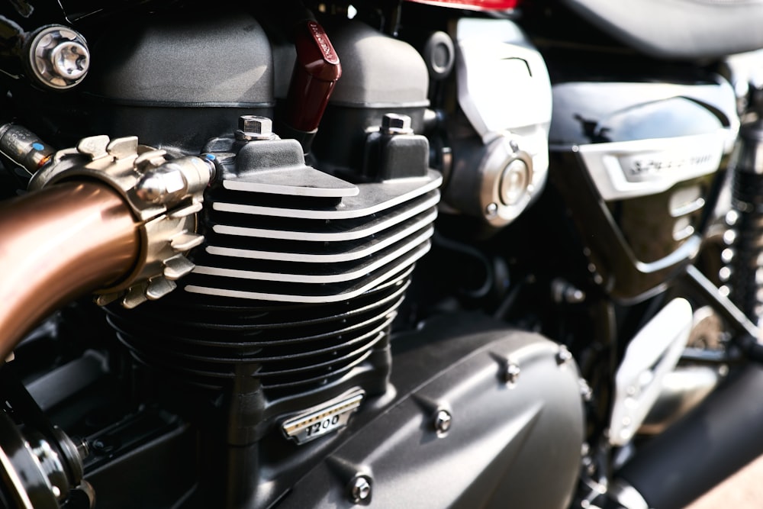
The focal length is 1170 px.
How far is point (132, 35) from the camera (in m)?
0.87
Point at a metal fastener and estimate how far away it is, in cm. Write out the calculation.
Position in the image: (59, 57)
Endpoints: (47, 27), (70, 87)
Apparent size = sqrt((70 - 47)**2 + (87 - 27)**2) = 64 px
Real size ~ 4.6 cm
Distance from the camera = focal length * real size / apparent size = 1170 * 4.6 / 64 = 84.1 cm
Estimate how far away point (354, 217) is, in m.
0.91
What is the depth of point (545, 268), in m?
1.44
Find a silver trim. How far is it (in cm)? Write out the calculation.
Position in the image: (650, 162)
Endpoints: (589, 173), (722, 152)
Apparent size = sqrt((722 - 589)**2 + (173 - 152)**2) = 135 px
Real size ~ 15.3 cm
Distance from the camera = focal length * real size / apparent size = 1170 * 15.3 / 135 = 132.6 cm
